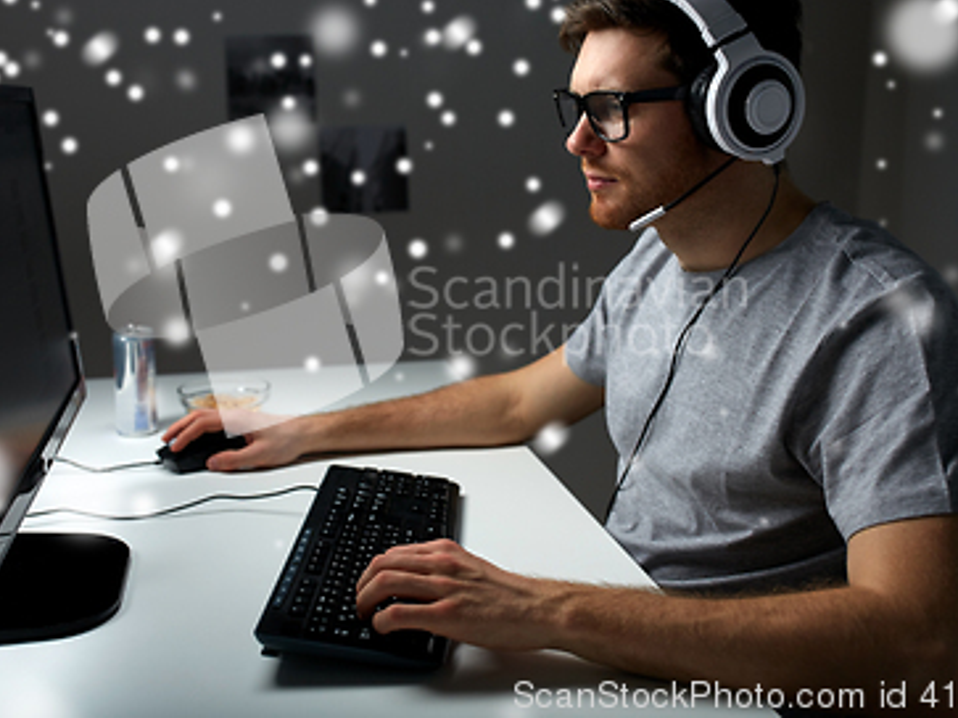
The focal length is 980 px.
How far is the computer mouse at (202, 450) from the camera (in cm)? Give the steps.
Opposite edges: (158, 462), (245, 438)
Real size ≈ 11.4 cm
Size in pixels = √((245 - 158)² + (462 - 438)²) = 90 px
Distance from the camera = focal length · real size / size in pixels = 980 · 11.4 / 90 = 124.1 cm
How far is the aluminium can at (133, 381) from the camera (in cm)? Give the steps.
Opposite edges: (132, 324), (138, 437)
Real size ≈ 15.8 cm
Size in pixels = √((138 - 132)² + (437 - 324)²) = 113 px
Distance from the camera = focal length · real size / size in pixels = 980 · 15.8 / 113 = 137.0 cm
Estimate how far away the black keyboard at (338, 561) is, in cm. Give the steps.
Opposite edges: (356, 466), (356, 663)
Real size ≈ 18.4 cm
Size in pixels = 663 - 466 = 197 px
Distance from the camera = focal length · real size / size in pixels = 980 · 18.4 / 197 = 91.5 cm
